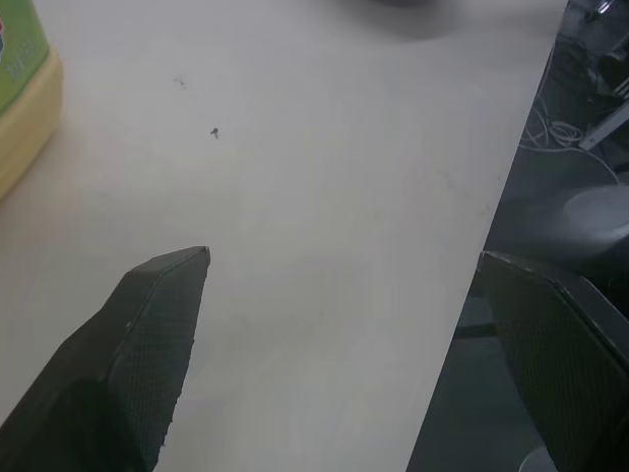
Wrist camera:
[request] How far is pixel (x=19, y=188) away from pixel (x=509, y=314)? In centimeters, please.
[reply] 19.6 centimeters or so.
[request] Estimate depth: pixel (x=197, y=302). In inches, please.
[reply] It's about 3.7 inches away.
